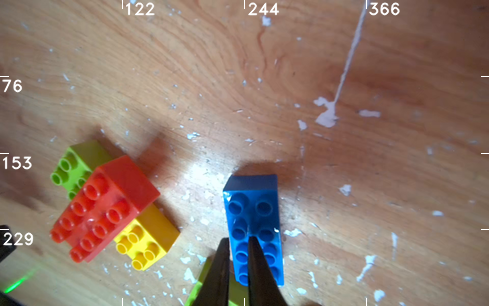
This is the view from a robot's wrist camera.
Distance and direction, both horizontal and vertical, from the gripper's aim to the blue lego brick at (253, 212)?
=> Right by 0.3 inches, then up by 0.5 inches.
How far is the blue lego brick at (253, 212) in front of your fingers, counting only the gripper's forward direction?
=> 0.4 inches.
